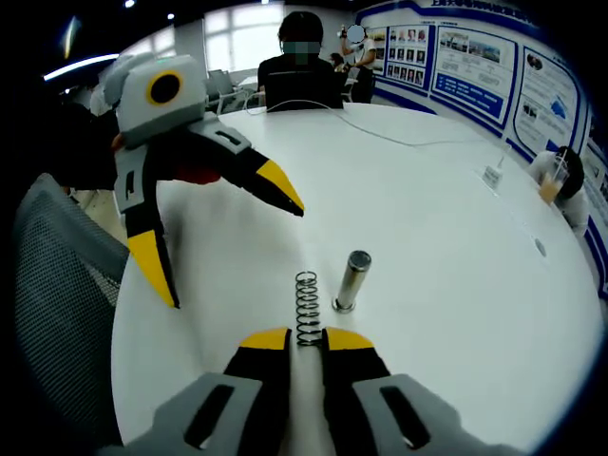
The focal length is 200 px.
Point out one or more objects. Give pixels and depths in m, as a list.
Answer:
- spring [306,304]: 0.137 m
- upright pin [351,279]: 0.099 m

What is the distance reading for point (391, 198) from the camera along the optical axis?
0.714ft

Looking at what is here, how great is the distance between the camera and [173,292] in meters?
0.089

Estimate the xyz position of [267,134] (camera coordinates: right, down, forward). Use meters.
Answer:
(-0.080, -0.199, 0.358)

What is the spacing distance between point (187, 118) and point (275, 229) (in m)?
0.131

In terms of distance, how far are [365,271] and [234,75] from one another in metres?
4.802

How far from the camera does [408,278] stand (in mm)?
148

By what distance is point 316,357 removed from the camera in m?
0.111

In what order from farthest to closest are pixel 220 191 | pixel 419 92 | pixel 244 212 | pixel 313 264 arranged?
1. pixel 419 92
2. pixel 220 191
3. pixel 244 212
4. pixel 313 264

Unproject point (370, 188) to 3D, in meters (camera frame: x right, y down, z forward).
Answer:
(0.077, -0.055, 0.229)

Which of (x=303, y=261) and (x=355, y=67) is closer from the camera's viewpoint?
(x=303, y=261)

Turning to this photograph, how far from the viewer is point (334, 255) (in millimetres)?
166

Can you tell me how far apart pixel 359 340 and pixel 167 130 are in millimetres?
195

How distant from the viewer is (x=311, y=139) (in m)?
0.334

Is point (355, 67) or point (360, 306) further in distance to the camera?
point (355, 67)

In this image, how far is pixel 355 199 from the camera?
214mm

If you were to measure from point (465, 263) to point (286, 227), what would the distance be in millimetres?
185

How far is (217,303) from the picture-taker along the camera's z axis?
135 mm
